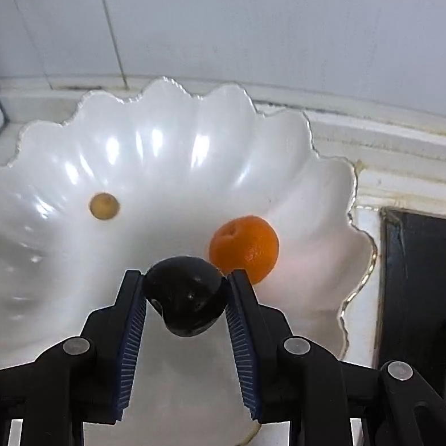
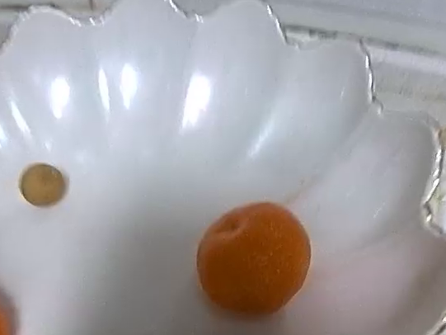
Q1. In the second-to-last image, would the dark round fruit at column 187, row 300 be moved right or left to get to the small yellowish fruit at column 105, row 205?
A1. left

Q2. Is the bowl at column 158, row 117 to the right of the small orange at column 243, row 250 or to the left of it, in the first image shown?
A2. left

